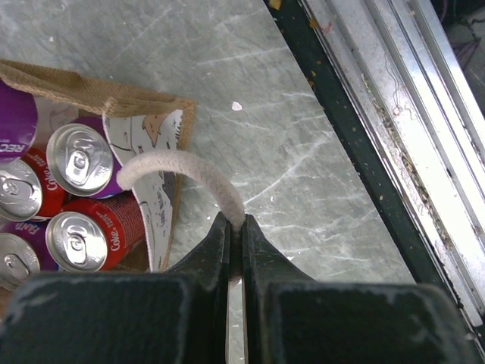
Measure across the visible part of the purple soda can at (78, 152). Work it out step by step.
Real size ~ 5.7 cm
Edge pixels: (67, 125), (97, 198)
Apparent size = sqrt((97 - 67)**2 + (198 - 125)**2) = 79 px
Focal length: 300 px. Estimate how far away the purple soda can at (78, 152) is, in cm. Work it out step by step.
Depth = focal length * real size / apparent size = 300 * 5.7 / 79 = 21.6 cm
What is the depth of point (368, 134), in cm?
30.3
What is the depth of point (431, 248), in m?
0.309
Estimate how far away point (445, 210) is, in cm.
29.2
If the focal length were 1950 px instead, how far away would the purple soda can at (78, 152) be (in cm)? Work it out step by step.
Depth = focal length * real size / apparent size = 1950 * 5.7 / 79 = 140.7 cm
